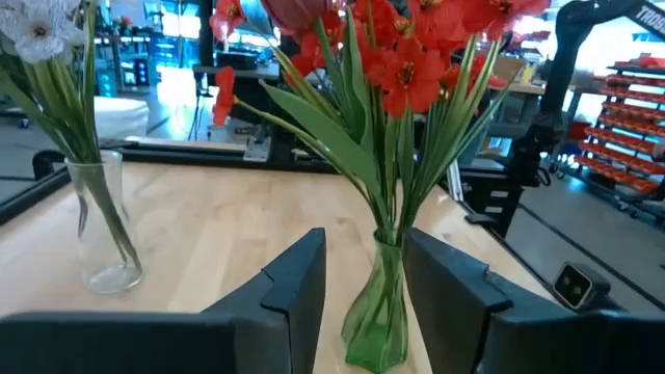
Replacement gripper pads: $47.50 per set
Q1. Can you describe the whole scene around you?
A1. My gripper's dark fingers are on either side of a vase holding red flowers, and another vase with white flowers is off to the left. Behind the table is a workshop-like space with equipment, and a rack of orange-red bins stands on the right. A black robot arm is also visible at the upper right.

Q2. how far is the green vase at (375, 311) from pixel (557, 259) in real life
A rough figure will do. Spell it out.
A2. Two hundred forty-five centimetres.

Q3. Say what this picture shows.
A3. Two glass vases of flowers stand on a table, with the dark fingers of a gripper reaching toward the nearer one.

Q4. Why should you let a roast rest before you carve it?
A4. Resting helps the meat keep more of its juices when it is cut.

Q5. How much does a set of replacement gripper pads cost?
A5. $47.50

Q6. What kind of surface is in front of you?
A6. A light wooden tabletop.

